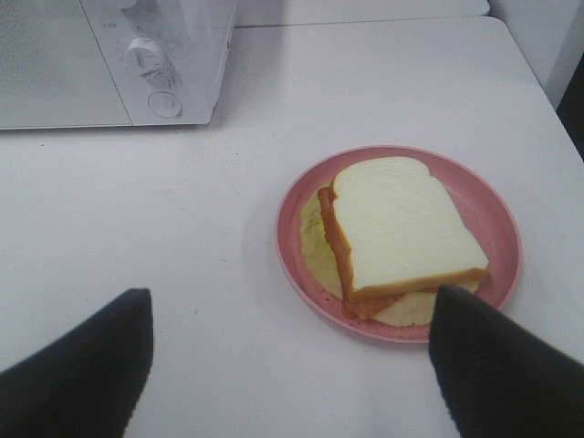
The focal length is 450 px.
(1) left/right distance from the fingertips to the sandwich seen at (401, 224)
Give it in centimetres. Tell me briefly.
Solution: For the sandwich seen at (401, 224): 9.5 cm to the right.
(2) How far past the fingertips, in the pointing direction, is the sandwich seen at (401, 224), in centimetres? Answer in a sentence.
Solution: That'd be 24.2 cm.
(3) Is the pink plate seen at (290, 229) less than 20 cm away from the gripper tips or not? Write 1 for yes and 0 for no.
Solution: 0
